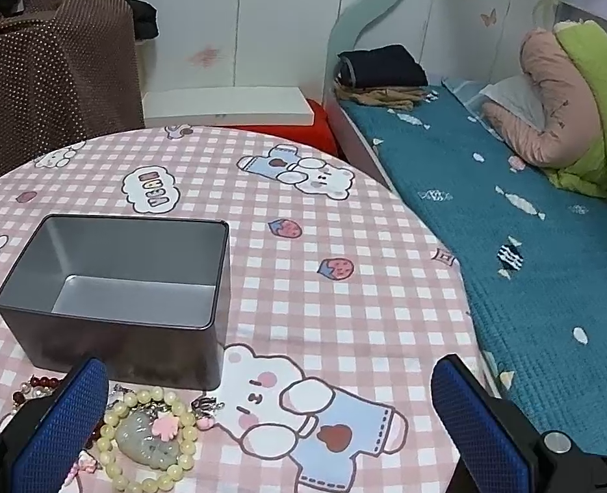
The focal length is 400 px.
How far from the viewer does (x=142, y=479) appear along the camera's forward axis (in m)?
0.192

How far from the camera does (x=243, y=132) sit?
1.717 ft

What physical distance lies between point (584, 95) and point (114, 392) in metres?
1.438

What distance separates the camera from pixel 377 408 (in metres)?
0.250

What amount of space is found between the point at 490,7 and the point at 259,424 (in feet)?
6.163

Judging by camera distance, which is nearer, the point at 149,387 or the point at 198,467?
the point at 198,467

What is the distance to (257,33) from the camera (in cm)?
140.1

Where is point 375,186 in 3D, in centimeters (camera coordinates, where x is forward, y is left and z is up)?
(45.4, -8.3, 6.9)

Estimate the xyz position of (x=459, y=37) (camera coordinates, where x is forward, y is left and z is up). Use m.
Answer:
(1.508, -0.707, 0.912)

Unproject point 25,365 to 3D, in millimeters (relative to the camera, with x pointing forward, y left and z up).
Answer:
(233, 201, -88)

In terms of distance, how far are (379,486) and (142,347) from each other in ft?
0.537

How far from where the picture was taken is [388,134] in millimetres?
1220

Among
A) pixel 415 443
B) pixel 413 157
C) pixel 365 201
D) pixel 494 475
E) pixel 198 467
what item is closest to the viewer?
pixel 494 475

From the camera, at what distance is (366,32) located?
1450mm

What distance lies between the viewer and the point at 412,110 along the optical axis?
4.575ft

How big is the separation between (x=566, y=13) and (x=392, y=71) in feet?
3.523

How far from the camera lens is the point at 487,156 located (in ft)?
3.982

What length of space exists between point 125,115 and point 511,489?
1220 mm

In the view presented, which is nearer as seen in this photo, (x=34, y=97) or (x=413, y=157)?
(x=34, y=97)

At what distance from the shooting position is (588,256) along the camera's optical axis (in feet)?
2.891

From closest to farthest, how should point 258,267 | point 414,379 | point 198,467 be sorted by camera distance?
point 198,467, point 414,379, point 258,267

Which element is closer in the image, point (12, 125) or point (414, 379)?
point (414, 379)

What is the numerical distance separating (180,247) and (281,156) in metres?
0.236
